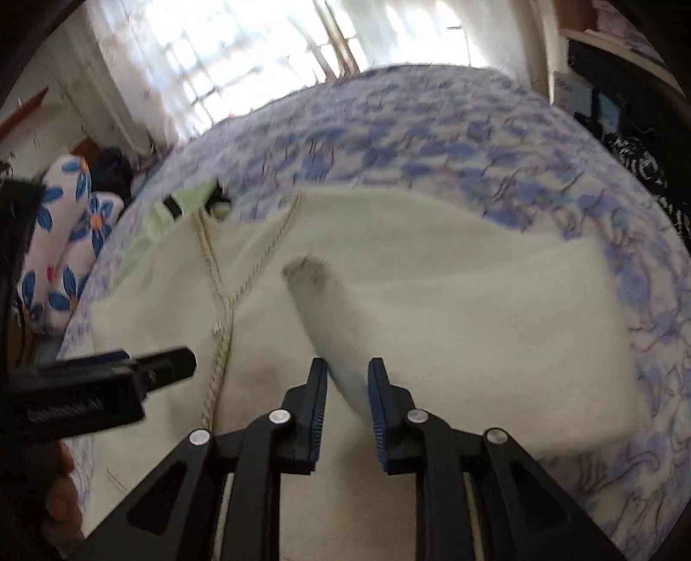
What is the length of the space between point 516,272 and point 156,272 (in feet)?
1.51

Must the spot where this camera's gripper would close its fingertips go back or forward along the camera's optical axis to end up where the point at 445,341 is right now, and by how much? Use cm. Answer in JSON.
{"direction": "forward", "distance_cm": 5.9}

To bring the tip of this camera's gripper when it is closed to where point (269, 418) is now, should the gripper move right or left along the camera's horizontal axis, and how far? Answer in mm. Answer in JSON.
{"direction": "left", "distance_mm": 26}

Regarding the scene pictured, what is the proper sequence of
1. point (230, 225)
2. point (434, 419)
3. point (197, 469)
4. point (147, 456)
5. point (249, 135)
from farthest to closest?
point (249, 135)
point (230, 225)
point (147, 456)
point (434, 419)
point (197, 469)

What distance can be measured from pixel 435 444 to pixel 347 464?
127 mm

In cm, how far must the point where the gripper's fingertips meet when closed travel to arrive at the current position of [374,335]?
8.2

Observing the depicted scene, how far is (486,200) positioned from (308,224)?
21.7 cm

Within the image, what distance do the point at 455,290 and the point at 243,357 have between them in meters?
0.20

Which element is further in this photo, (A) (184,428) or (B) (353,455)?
(A) (184,428)

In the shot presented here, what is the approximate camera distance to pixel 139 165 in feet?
3.10

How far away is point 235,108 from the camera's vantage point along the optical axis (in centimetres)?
97.1

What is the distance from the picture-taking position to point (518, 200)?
250 millimetres

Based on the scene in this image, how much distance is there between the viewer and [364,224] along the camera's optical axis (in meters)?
0.28

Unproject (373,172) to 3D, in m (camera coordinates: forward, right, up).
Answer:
(0.348, 0.039, 0.177)

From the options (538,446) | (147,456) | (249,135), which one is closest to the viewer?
(538,446)

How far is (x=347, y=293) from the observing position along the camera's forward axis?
23.8 centimetres

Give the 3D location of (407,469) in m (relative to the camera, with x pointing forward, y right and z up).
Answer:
(0.065, 0.018, -0.052)

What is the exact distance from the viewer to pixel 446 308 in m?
0.20

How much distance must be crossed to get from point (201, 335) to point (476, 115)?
1.847 feet

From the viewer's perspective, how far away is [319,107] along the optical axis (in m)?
0.59

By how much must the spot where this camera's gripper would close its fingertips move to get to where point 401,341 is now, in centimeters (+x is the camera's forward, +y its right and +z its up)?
(7.1, 4.1, 0.1)

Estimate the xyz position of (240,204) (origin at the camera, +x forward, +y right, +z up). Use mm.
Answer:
(412, -184, 159)

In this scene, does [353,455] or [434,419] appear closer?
[434,419]

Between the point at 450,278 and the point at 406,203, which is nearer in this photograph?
the point at 450,278

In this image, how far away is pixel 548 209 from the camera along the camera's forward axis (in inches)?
9.03

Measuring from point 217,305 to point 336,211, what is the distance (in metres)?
0.18

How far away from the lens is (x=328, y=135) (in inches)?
17.35
